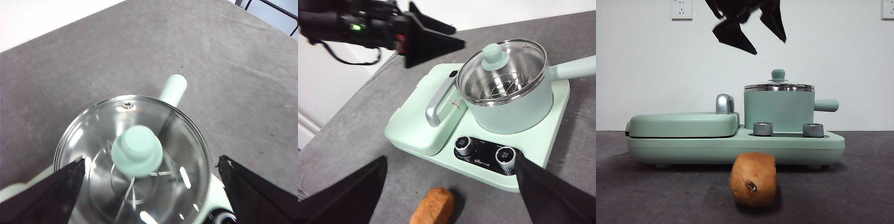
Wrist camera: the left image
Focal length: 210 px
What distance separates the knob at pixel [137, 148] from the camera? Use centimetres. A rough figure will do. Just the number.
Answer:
19
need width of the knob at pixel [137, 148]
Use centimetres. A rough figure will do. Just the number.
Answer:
5
